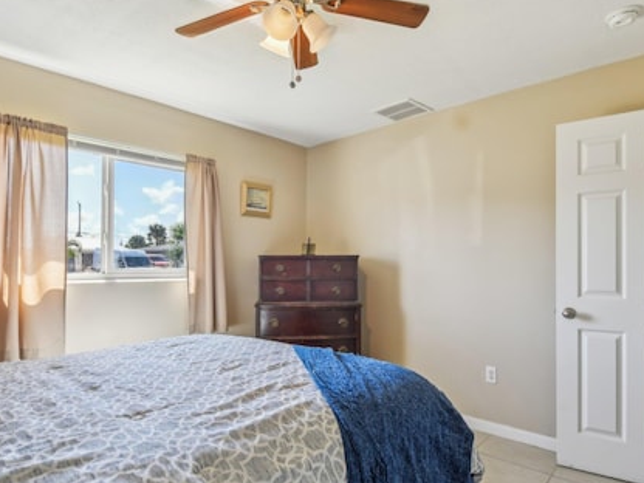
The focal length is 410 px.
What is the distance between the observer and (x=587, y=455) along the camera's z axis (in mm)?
2475

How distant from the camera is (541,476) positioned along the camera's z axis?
2409 mm

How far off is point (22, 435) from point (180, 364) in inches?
28.2

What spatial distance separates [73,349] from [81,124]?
58.6 inches

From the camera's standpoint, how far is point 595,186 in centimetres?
257

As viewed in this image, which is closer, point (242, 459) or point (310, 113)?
point (242, 459)

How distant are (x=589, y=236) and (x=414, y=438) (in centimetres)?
189

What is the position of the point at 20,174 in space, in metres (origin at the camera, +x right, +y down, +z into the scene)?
(-1.78, -0.39, 2.34)

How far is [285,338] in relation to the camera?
3.24 meters

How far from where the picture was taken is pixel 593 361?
251 centimetres

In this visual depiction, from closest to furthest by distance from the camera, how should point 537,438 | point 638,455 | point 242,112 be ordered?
point 638,455 → point 537,438 → point 242,112

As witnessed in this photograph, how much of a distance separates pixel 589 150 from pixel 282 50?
189cm

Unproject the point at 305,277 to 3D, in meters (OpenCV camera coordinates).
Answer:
(-0.15, 0.31, 3.42)

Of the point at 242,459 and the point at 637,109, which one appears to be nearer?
the point at 242,459

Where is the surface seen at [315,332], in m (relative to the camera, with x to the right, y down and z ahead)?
(-0.07, 0.74, 3.28)

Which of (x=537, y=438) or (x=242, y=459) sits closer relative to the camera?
(x=242, y=459)

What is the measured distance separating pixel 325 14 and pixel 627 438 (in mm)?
2800

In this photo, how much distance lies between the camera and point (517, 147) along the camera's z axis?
3043mm

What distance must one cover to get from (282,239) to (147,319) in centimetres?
152

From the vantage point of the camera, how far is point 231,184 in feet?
11.8

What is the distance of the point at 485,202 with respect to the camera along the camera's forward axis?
3.15 meters

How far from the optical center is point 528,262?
116 inches

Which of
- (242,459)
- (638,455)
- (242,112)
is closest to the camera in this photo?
(242,459)
